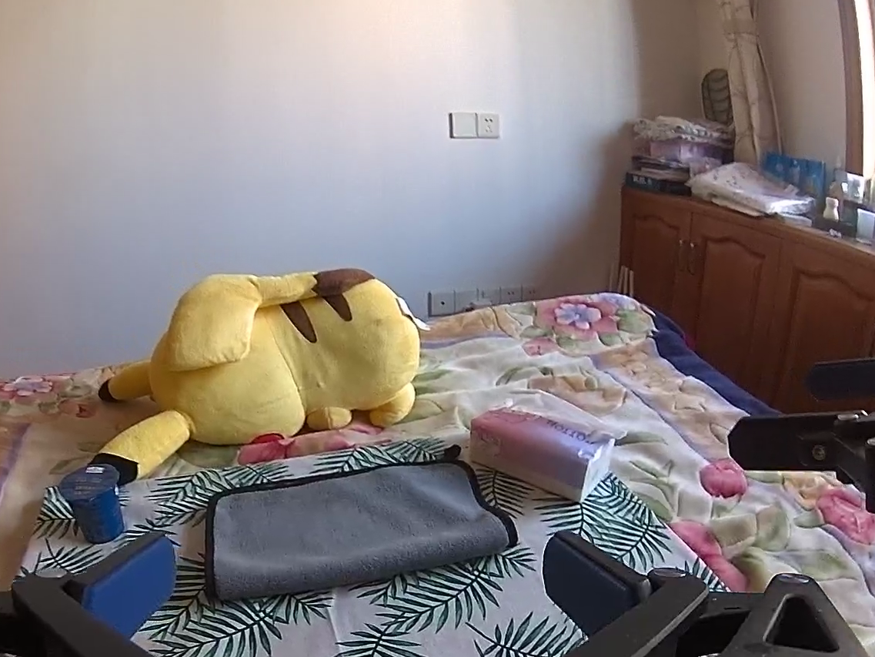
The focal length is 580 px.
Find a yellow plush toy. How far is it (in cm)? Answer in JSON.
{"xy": [281, 365], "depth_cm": 76.0}
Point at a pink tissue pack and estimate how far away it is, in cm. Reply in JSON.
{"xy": [542, 447], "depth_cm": 60.2}
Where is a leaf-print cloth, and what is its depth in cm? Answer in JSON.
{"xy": [358, 648], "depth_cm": 43.2}
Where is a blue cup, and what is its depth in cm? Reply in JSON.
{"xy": [97, 501], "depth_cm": 53.0}
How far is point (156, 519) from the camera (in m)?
0.590
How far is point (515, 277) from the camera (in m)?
1.885
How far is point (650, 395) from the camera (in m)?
0.841
